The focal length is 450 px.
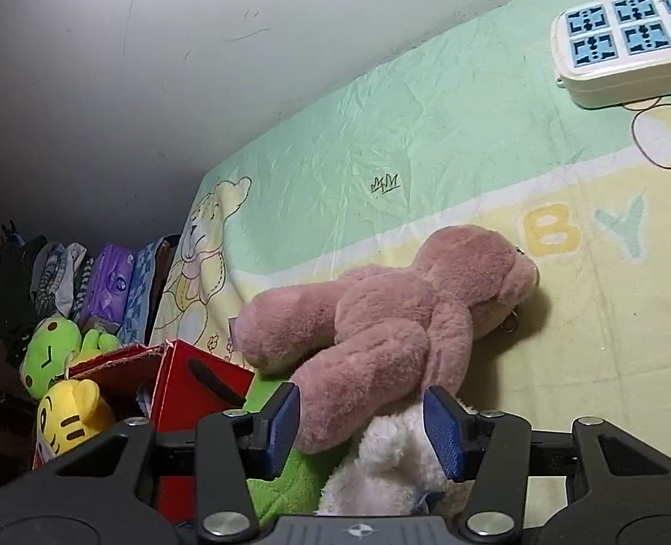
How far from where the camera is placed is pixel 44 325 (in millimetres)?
607

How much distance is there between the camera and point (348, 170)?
1.419 ft

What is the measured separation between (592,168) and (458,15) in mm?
273

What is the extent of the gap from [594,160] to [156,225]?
813 mm

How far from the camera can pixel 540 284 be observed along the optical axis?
24.6cm

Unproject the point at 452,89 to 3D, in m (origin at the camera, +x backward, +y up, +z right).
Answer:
(-0.380, 0.168, 0.105)

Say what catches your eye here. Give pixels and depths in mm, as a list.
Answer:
- green frog toy (51, 350): 584 mm
- white plush (392, 470): 175 mm
- yellow toy (72, 416): 313 mm
- white power strip (664, 41): 208 mm

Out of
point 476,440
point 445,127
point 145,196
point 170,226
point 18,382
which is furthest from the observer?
point 18,382

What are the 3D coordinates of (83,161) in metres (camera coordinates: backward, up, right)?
(-0.707, 0.201, -0.458)

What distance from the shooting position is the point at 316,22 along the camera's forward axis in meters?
0.46

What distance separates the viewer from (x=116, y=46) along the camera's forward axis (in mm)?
495

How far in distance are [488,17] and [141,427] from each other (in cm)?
47.4

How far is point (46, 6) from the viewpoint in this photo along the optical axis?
426mm

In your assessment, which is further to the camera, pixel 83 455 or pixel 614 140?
pixel 614 140

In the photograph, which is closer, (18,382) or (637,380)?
(637,380)

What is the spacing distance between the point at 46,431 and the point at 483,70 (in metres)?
0.50

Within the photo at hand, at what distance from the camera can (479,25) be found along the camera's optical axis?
0.40 m

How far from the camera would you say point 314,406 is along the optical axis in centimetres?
17.6
